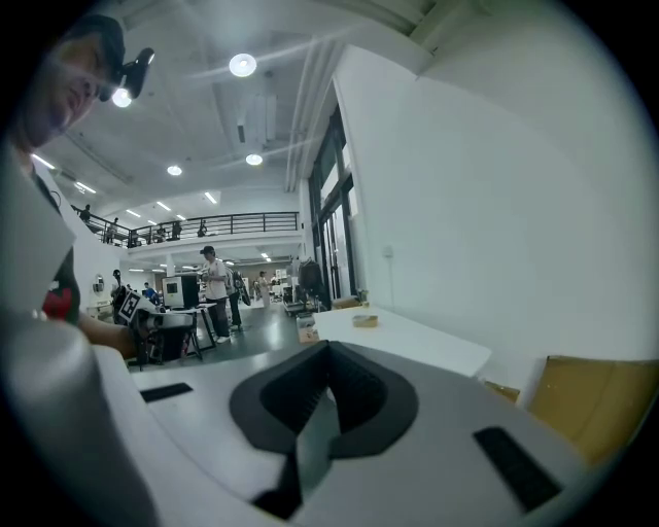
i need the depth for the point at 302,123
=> Approximately 2.87 m.
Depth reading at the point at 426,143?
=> Approximately 0.71 m.
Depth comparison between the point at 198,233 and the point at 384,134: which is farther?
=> The point at 198,233.
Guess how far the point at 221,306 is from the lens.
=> Approximately 2.38 m.
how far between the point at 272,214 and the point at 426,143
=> Approximately 5.70 m.
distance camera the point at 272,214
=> Approximately 5.52 m.
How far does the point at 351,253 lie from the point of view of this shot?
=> Approximately 2.58 m.
